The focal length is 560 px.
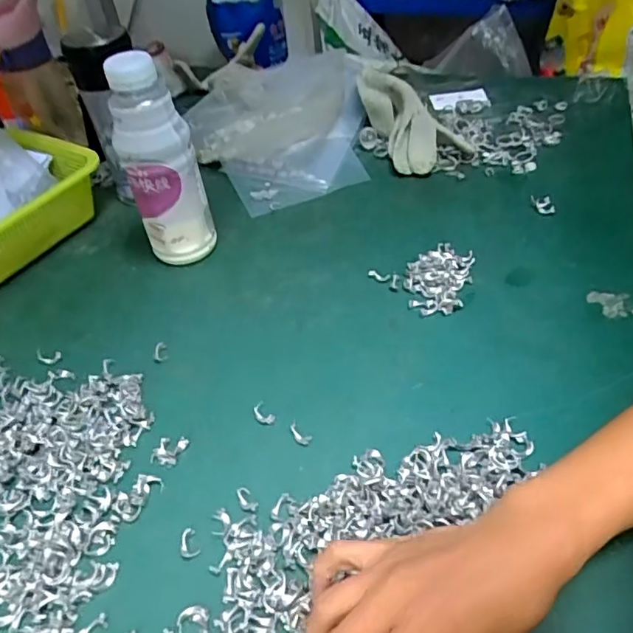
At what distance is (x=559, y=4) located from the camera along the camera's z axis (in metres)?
1.413

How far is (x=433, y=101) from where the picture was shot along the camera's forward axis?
2.638 ft

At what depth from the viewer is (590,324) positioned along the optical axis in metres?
0.473

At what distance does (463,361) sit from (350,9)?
1.626 metres

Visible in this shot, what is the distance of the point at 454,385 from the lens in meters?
0.435

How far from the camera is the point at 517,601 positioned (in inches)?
10.31

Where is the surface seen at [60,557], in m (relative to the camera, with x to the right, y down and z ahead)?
(-0.163, 0.153, 0.357)

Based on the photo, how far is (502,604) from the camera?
0.850 feet

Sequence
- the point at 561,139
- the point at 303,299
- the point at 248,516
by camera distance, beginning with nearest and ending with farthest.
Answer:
1. the point at 248,516
2. the point at 303,299
3. the point at 561,139

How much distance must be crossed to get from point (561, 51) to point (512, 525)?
1.607 m

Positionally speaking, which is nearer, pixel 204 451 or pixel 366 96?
pixel 204 451

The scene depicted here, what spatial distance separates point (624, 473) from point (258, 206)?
46.6cm

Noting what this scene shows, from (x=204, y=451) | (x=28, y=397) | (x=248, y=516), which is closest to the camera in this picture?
(x=248, y=516)

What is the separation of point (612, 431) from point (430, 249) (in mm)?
262

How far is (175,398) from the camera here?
0.451 metres

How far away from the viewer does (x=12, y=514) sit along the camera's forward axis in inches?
15.18

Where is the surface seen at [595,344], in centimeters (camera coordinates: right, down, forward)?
(22.6, 2.3, 45.5)

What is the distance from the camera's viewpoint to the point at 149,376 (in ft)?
1.542

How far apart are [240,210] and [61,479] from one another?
0.354 meters

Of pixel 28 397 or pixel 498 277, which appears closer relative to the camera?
pixel 28 397

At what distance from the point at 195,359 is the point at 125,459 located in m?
0.103

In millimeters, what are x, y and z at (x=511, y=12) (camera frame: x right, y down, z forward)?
(515, -801, 1478)

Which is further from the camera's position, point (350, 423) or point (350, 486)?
point (350, 423)
